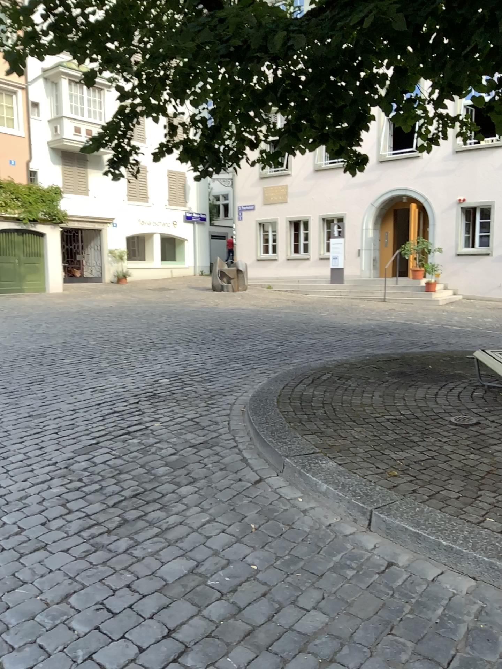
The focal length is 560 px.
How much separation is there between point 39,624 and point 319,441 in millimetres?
2214

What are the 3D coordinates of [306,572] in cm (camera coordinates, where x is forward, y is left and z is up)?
(248, -24, -107)

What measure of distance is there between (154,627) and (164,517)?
881 mm

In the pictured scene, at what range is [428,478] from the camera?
3258 mm

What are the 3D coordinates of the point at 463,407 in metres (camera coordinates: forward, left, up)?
(4.70, -1.78, -0.64)

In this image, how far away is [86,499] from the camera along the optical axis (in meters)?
3.25

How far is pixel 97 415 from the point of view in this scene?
4.80 m

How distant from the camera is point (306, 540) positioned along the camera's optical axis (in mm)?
2734

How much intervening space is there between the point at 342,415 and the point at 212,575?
230 cm

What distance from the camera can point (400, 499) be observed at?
9.71 feet

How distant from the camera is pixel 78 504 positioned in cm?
319

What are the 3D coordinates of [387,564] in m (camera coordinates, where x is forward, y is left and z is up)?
(2.51, -0.61, -1.05)

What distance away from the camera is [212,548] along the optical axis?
2688 mm

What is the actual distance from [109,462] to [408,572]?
2.15m

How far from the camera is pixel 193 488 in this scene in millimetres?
3379

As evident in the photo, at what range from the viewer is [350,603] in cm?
226
